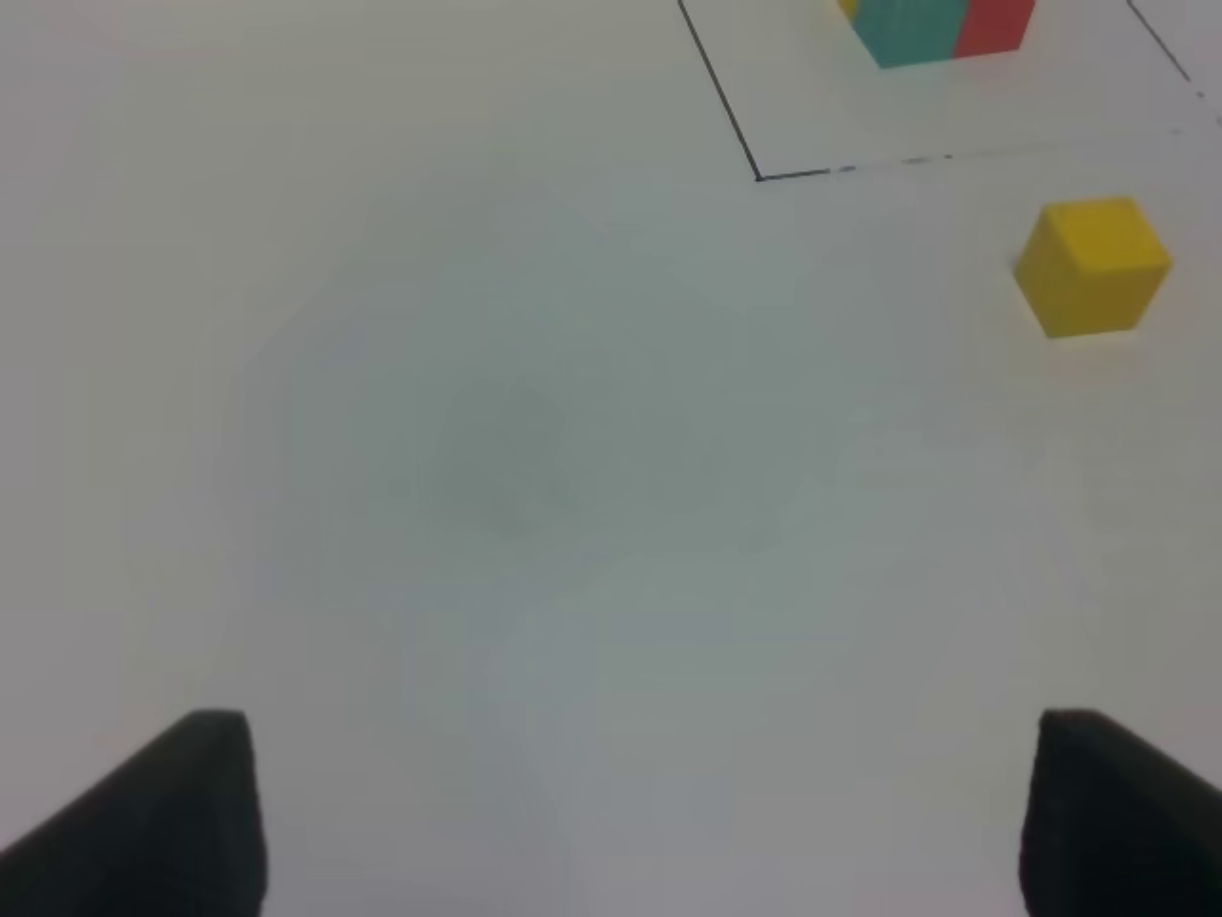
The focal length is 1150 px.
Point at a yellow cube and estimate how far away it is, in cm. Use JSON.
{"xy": [1093, 266], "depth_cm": 45.9}
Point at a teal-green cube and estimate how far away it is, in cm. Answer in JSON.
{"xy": [905, 33], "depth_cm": 58.0}
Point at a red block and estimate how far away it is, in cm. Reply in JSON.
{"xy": [978, 37], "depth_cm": 59.1}
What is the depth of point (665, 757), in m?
0.374
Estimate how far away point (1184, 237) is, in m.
0.528
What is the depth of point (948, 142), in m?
0.560
